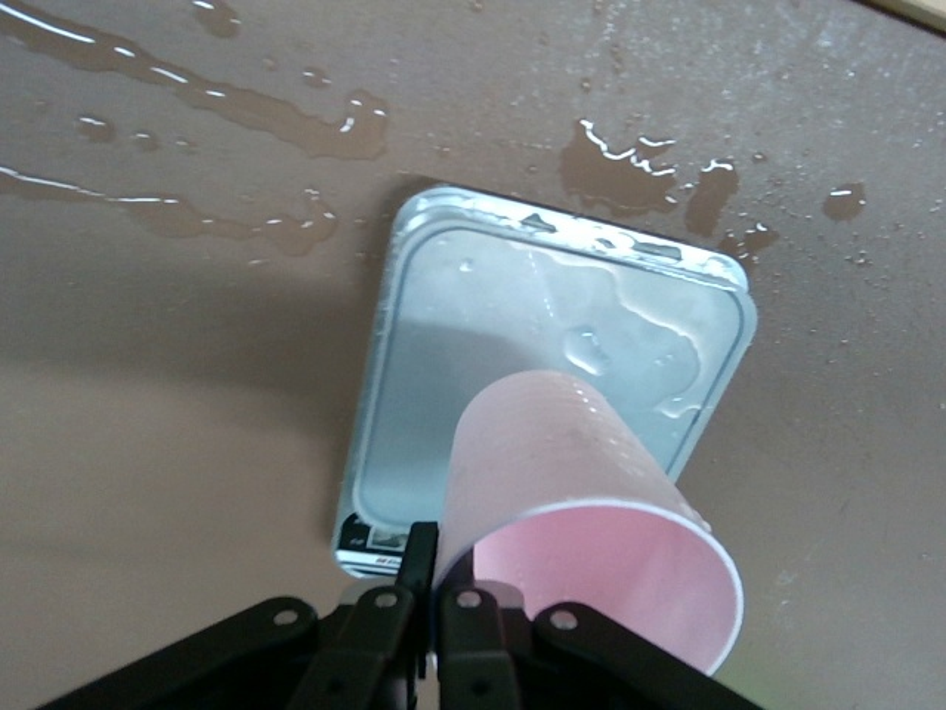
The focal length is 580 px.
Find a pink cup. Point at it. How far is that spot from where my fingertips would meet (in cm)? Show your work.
Where the fingertips would meet: at (441, 578), depth: about 16.4 cm
Pink cup: at (599, 525), depth: about 18.7 cm
Ahead = object depth - fingertip depth = 18.7 - 16.4 = 2.3 cm
Right of the fingertips: about 5.0 cm
Down from the fingertips: about -0.8 cm
Total distance = sqrt(ahead^2 + right^2 + down^2) = sqrt(2.3^2 + 5.0^2 + (-0.8)^2) = 5.6 cm
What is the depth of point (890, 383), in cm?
29.2
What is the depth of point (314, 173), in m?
0.218
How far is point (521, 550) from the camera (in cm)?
18.9
